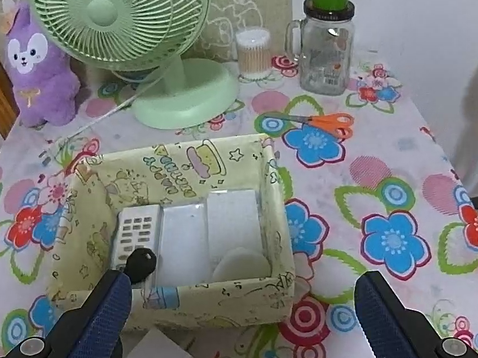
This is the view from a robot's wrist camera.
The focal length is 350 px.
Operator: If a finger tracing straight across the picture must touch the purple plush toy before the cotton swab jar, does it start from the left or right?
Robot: Left.
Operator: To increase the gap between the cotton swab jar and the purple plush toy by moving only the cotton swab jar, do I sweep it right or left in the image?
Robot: Right.
